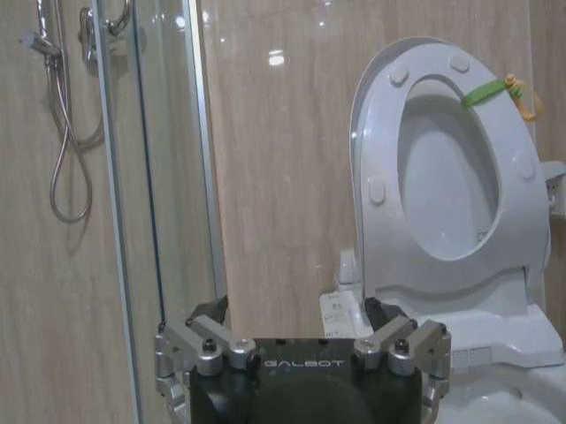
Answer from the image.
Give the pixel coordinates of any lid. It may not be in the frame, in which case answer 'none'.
(x=447, y=177)
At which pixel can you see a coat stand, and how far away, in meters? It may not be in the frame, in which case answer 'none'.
none
